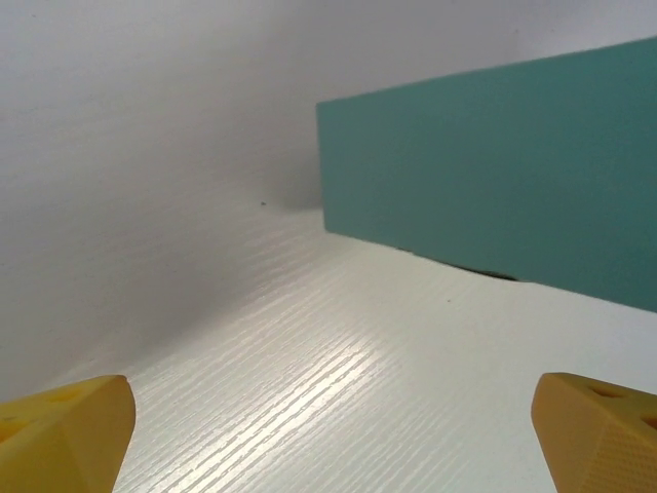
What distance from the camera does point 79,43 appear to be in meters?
0.113

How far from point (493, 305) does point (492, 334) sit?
0.014 metres

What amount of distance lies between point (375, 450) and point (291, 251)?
0.286ft

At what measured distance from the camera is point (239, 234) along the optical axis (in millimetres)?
135

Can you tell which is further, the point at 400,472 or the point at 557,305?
the point at 557,305

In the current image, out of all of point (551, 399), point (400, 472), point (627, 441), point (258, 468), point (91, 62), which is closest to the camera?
point (627, 441)

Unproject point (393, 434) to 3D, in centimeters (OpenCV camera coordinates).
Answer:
(2.8, 7.7, 16.4)

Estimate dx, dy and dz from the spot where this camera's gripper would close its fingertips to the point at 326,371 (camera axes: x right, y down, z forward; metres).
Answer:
(-0.001, 0.012, 0.057)

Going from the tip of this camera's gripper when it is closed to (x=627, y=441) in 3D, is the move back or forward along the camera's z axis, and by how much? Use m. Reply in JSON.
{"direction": "back", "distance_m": 0.027}

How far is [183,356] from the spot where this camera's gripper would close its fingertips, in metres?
0.056

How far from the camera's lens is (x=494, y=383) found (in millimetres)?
193

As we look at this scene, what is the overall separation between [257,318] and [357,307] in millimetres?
41

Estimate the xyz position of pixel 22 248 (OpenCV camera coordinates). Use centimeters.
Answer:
(-8.0, 0.0, 10.5)

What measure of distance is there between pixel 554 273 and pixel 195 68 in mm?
118

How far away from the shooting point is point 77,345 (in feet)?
0.365

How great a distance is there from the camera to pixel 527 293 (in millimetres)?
209

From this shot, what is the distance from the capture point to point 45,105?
0.108 metres

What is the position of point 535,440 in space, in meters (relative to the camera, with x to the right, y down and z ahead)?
(0.112, 0.103, 0.212)

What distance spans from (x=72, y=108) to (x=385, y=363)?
0.454 ft

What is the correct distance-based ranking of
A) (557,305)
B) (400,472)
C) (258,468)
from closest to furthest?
(258,468)
(400,472)
(557,305)

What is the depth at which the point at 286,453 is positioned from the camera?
0.141m

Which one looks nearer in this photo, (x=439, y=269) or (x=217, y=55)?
(x=217, y=55)

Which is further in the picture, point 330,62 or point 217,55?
point 330,62

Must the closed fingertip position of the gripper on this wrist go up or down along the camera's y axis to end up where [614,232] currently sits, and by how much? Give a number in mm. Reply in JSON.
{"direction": "up", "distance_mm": 37}

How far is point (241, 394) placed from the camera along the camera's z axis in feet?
0.440

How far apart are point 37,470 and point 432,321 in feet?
0.478

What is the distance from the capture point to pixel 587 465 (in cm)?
7.6
